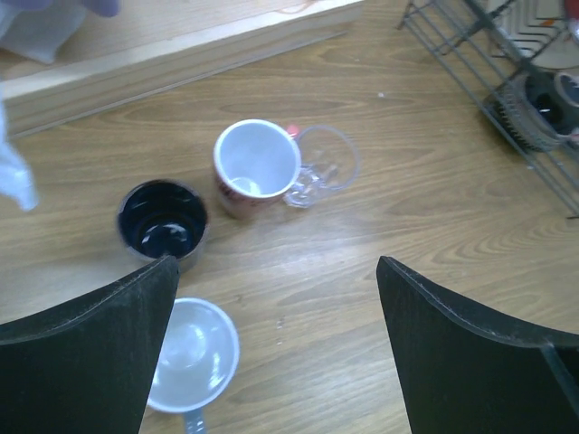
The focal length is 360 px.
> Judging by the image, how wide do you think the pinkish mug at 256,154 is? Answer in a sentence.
I'd put it at 2.9 in.
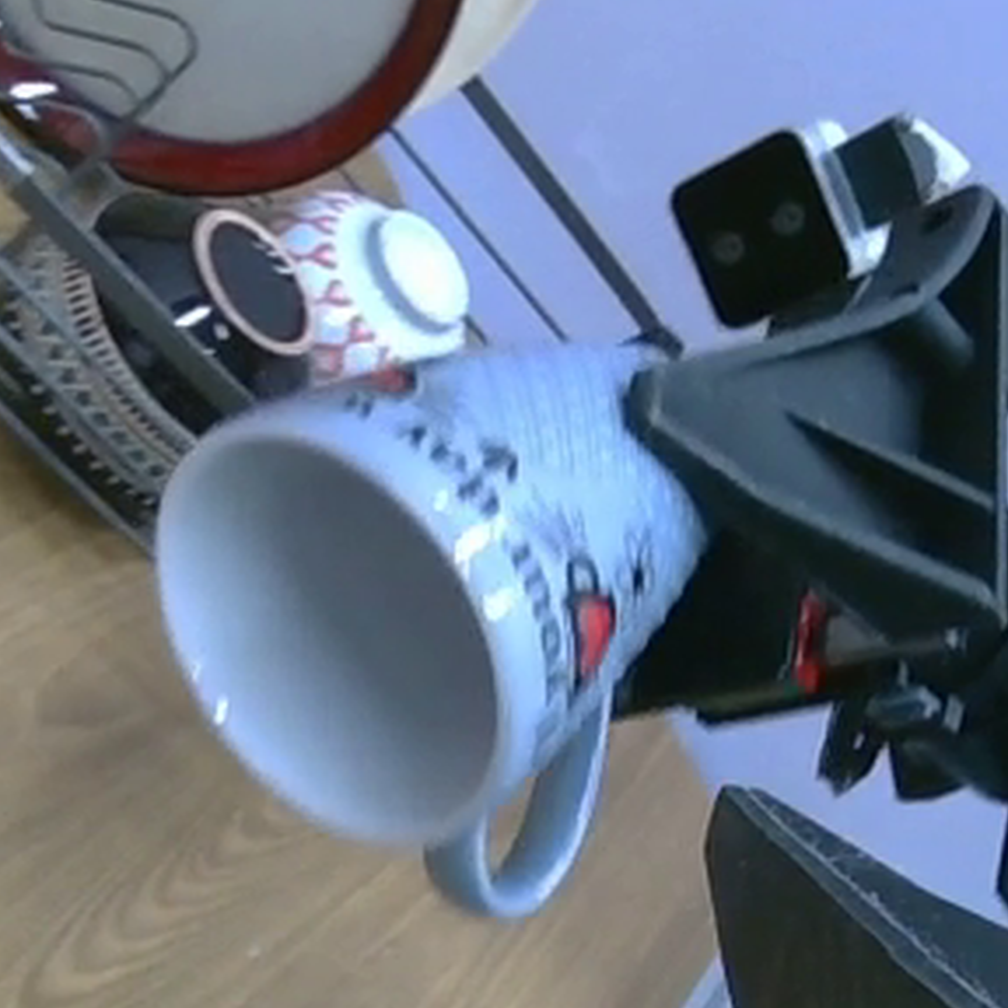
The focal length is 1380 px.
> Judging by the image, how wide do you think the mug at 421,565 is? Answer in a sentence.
I'd put it at 2.9 in.
